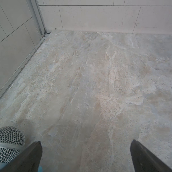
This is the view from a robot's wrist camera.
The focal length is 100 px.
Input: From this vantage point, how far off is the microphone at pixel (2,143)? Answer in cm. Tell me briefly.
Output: That's 11.9 cm.
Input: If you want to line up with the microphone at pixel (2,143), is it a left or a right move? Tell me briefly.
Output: Should be left.
